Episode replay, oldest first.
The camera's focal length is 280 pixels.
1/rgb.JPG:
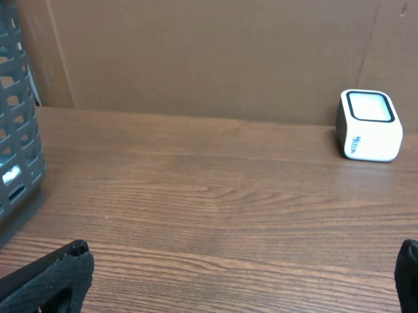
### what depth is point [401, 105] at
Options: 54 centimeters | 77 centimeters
54 centimeters

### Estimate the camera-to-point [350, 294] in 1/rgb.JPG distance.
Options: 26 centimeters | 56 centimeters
26 centimeters

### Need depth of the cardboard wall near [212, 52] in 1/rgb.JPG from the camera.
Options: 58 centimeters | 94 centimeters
58 centimeters

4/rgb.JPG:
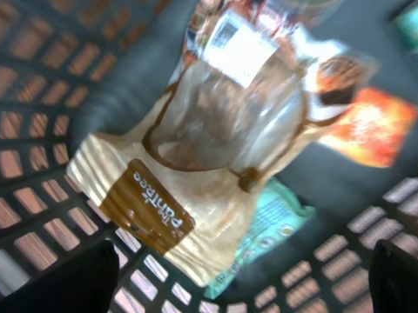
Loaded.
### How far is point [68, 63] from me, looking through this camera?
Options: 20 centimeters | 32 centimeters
20 centimeters

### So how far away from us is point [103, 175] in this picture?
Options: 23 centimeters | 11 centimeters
23 centimeters

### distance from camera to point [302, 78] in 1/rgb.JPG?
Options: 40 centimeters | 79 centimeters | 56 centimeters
56 centimeters

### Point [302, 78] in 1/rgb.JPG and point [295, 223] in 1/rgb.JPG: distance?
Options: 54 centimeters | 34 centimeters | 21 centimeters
34 centimeters

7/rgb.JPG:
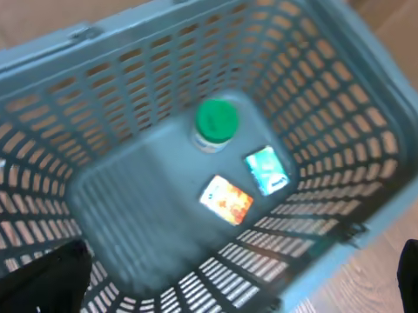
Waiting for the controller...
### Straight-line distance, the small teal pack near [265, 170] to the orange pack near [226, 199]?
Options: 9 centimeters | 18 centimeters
9 centimeters

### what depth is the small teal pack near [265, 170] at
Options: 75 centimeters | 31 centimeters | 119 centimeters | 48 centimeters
48 centimeters

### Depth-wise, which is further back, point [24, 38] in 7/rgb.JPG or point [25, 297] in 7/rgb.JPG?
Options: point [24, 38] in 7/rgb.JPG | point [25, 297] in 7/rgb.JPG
point [24, 38] in 7/rgb.JPG

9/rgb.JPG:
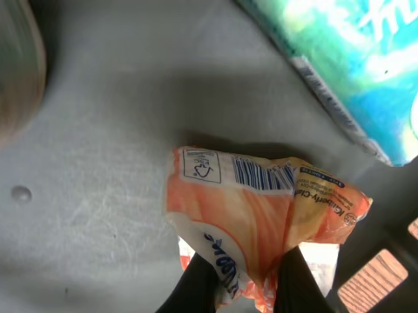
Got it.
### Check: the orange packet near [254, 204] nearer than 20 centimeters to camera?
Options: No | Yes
Yes

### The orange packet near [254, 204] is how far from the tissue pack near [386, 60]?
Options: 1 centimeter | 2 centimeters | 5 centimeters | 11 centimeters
5 centimeters

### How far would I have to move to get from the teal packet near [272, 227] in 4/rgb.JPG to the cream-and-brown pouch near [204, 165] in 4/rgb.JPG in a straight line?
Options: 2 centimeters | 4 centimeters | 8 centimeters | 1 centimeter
8 centimeters

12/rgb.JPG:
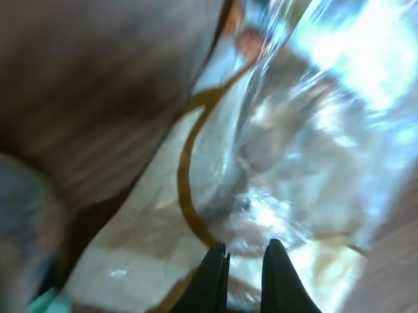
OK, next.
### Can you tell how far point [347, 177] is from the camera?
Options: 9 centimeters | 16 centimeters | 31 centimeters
16 centimeters

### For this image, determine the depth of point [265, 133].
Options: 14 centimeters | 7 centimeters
14 centimeters

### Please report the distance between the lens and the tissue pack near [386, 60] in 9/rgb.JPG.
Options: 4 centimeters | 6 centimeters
6 centimeters

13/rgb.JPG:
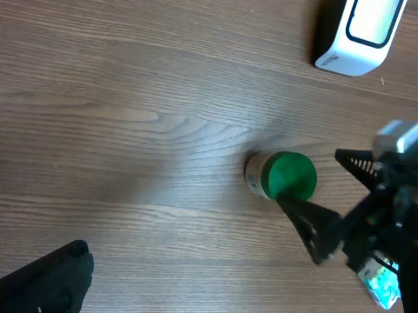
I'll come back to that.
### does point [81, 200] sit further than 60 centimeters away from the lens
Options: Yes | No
No

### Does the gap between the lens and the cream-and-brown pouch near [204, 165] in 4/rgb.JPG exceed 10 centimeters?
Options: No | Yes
Yes

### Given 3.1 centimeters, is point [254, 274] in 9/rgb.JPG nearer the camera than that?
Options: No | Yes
No

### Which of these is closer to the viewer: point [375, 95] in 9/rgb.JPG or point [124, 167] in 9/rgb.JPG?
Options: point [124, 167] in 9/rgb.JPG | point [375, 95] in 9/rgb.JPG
point [375, 95] in 9/rgb.JPG

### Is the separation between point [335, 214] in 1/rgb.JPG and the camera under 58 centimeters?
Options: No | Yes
Yes

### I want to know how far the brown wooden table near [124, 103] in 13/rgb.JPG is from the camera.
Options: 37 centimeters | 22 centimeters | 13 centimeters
37 centimeters

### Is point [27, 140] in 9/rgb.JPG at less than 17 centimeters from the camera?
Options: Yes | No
Yes

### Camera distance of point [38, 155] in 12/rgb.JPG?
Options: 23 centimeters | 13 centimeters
13 centimeters

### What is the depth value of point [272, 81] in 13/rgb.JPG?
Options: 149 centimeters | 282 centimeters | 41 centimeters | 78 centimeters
41 centimeters

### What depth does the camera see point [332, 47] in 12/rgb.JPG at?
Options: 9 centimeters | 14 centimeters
14 centimeters

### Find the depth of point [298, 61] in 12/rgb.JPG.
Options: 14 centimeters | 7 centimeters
14 centimeters

